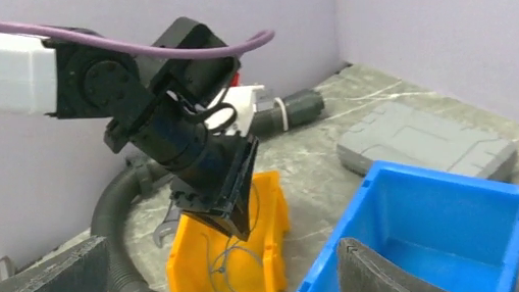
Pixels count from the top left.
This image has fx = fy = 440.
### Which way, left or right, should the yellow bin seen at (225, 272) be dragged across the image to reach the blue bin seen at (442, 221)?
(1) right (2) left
(1)

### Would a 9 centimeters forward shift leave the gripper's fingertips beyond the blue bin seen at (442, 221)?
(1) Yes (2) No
(2)

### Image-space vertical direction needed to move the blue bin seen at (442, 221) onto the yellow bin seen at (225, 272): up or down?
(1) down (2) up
(1)

